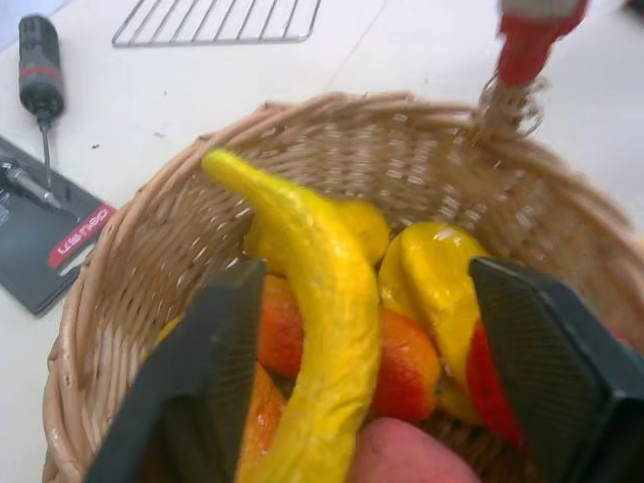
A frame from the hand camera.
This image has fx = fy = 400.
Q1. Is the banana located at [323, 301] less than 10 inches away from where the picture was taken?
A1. Yes.

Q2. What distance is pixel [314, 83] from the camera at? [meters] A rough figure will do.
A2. 0.39 meters, roughly.

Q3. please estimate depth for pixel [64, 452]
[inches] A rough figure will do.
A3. Close to 5 inches.

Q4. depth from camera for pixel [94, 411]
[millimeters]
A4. The depth is 133 millimeters.

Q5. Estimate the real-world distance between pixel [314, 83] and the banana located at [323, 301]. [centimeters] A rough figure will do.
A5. Around 30 centimeters.

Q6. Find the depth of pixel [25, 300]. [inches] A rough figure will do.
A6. Somewhere near 11 inches.

